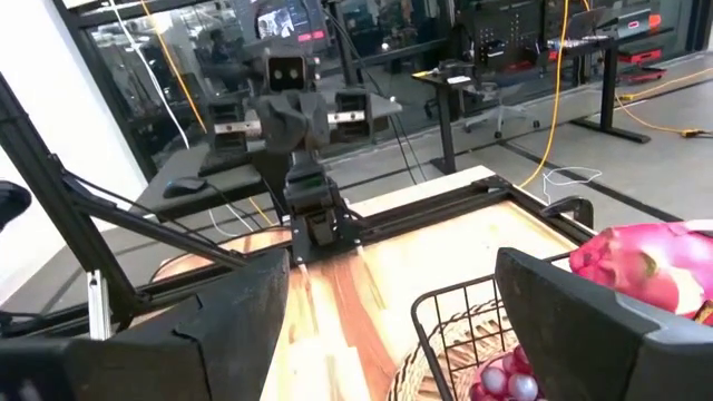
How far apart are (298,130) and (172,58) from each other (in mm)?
3473

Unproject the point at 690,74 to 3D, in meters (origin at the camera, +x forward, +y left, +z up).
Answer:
(3.734, -3.423, 1.318)

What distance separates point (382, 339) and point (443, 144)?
256.2 cm

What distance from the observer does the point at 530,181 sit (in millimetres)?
2522

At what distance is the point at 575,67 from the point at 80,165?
472.8 cm

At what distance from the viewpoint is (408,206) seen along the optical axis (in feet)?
2.376

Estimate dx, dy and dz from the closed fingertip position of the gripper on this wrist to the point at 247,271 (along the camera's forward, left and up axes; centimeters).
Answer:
(-2.3, 3.8, 0.1)

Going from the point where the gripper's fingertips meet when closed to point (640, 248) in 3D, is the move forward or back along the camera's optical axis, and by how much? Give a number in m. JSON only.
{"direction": "forward", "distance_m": 0.157}

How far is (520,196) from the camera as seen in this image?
26.63 inches

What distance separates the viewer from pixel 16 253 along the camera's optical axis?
2587mm

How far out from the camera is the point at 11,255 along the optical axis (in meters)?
2.559

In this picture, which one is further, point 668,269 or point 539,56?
point 539,56

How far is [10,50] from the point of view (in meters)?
2.425

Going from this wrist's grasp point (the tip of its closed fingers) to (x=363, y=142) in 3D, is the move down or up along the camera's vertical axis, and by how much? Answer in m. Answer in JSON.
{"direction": "up", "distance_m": 0.094}

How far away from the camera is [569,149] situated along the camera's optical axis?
2.853 meters

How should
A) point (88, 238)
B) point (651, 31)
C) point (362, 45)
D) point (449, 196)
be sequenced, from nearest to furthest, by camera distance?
1. point (88, 238)
2. point (449, 196)
3. point (651, 31)
4. point (362, 45)

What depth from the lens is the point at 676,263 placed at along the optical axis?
254 mm

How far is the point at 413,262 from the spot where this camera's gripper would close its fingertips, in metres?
0.495

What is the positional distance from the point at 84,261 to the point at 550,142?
3.260m

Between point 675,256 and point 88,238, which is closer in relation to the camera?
point 675,256

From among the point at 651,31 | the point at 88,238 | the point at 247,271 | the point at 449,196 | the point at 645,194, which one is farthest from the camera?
the point at 651,31

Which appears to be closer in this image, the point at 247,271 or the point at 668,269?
the point at 247,271

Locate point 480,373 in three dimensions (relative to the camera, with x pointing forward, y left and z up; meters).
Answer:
(0.259, -0.085, -0.126)

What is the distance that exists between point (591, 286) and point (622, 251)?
246mm

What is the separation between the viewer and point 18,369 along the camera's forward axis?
0.111 ft

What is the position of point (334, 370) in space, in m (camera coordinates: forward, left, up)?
(0.435, 0.035, -0.208)

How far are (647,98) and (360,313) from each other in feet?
13.590
